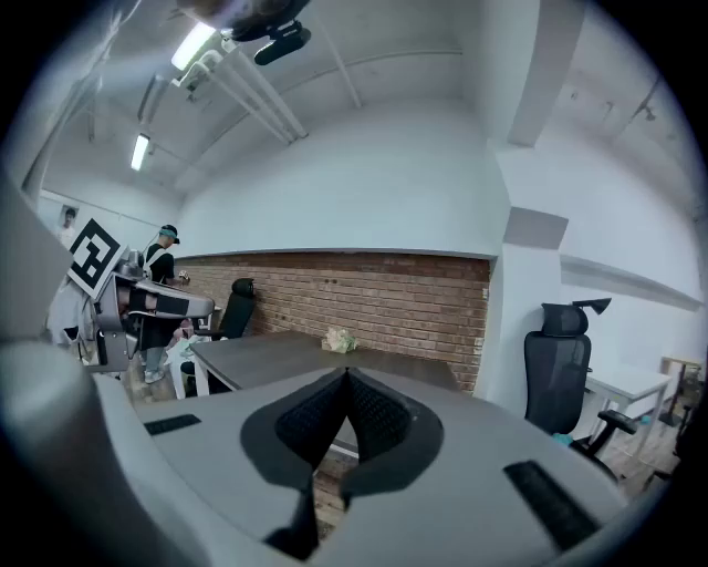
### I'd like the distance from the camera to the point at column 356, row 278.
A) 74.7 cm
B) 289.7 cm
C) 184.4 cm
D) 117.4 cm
D) 117.4 cm

